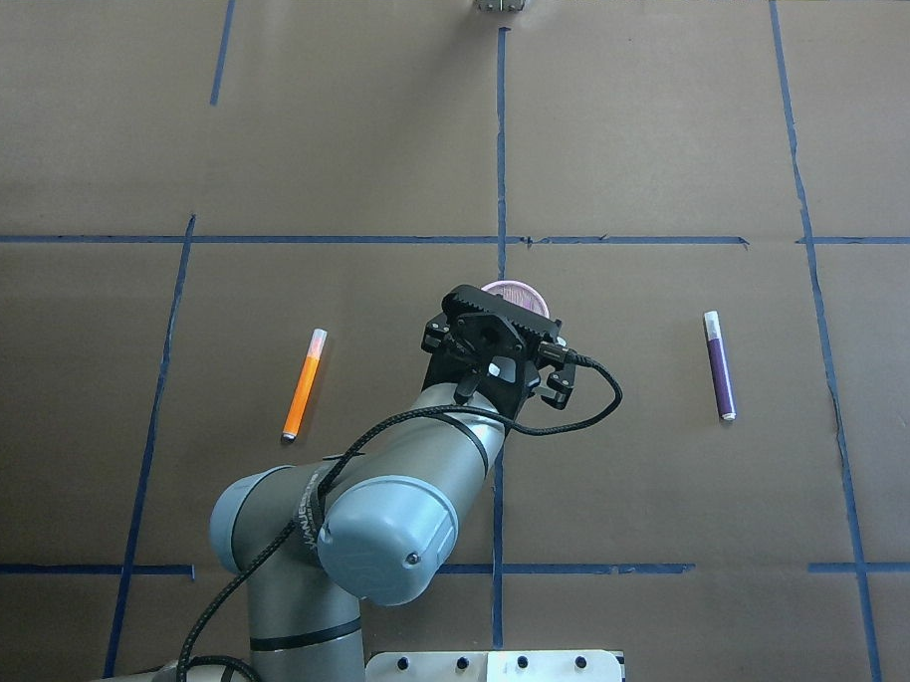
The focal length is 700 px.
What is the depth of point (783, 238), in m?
0.902
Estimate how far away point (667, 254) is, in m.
0.892
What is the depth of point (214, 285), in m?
0.870
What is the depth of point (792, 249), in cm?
89.7
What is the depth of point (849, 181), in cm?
93.2
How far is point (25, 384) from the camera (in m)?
0.823
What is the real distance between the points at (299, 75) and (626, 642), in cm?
84.7
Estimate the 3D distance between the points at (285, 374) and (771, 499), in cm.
58.2
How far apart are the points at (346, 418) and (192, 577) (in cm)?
23.1
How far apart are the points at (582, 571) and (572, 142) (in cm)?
55.2
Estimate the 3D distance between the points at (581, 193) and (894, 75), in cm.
48.9
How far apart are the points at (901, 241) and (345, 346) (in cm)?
71.9
